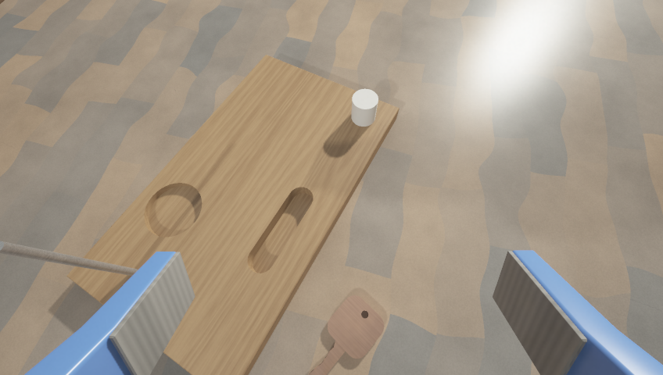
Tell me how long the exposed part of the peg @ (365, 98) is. 18mm.
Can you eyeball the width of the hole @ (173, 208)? 36mm.
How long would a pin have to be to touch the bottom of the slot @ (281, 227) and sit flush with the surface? 10mm.
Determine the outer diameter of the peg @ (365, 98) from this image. 17mm.
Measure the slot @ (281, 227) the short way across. 16mm.
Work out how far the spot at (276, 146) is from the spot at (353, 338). 128mm.
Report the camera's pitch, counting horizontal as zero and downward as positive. 66°.
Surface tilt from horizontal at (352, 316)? 0°.
